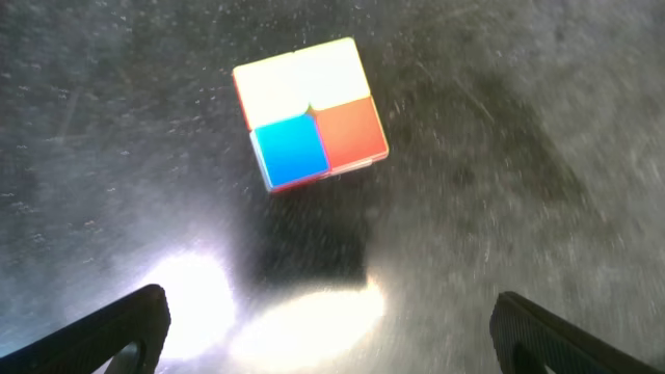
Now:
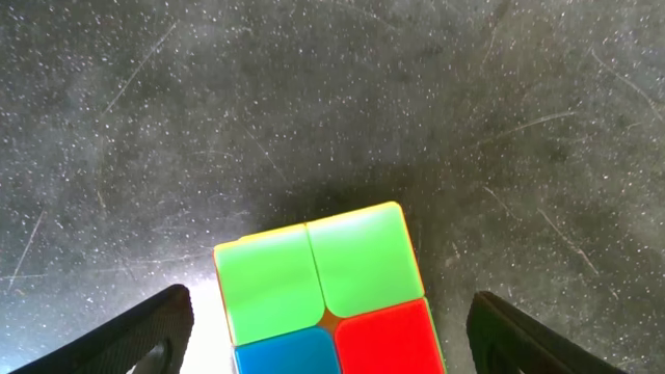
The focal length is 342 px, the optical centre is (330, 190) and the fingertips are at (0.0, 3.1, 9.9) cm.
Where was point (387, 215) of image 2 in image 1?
[345, 46]
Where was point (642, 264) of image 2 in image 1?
[521, 114]
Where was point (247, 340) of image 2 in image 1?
[261, 123]
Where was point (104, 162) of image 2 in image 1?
[124, 47]
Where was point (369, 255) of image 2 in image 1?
[335, 70]
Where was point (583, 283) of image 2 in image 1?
[483, 127]
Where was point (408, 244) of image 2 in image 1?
[359, 63]
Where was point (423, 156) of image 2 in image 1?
[372, 39]
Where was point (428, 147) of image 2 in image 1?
[375, 32]
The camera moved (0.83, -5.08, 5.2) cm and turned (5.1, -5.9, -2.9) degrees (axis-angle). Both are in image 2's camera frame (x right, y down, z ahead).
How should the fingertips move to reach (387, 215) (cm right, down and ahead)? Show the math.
In image 1: (345, 46)
Lens distortion: small
With the camera's turn undone = (345, 46) rotated by (-5.1, 5.9, 2.9) degrees = (386, 81)
Shift in y = 81 - 215 = -134 px
Pixels from centre = 81 - 190 = -109 px
Depth = (focal length · move down - pixels from centre · move ahead) / shift = (342 · (-5.08) - (-109) · 5.2) / (-134) = (-1737.36 - (-566.8)) / (-134) = -1170.56 / (-134) = 8.7 cm
Right of the camera = (x - centre x) · depth / focal length = (387 - 330) · 8.7 / 342 = 1.4 cm
Down from the camera = (y - centre y) · depth / focal length = (215 - 190) · 8.7 / 342 = 0.6 cm
From the fingertips = (right, down, depth) - fingertips = (1.4, 0.6, 8.7) - (0.0, 3.1, 9.9) = (1.4, -2.5, -1.2) cm
Would closing now pinch that exact spot? no
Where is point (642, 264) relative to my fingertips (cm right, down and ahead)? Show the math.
In image 1: (521, 114)
Lens distortion: small
With the camera's turn undone = (521, 114) rotated by (-5.1, 5.9, 2.9) degrees = (570, 153)
Shift in y = 153 - 264 = -111 px
Pixels from centre = 153 - 190 = -37 px
Depth = (focal length · move down - pixels from centre · move ahead) / shift = (342 · (-5.08) - (-37) · 5.2) / (-111) = (-1737.36 - (-192.4)) / (-111) = -1544.96 / (-111) = 13.9 cm
Right of the camera = (x - centre x) · depth / focal length = (642 - 330) · 13.9 / 342 = 12.7 cm
Down from the camera = (y - centre y) · depth / focal length = (264 - 190) · 13.9 / 342 = 3.0 cm
From the fingertips = (right, down, depth) - fingertips = (12.7, 3.0, 13.9) - (0.0, 3.1, 9.9) = (12.7, -0.1, 4.0) cm
Would closing now pinch that exact spot? no
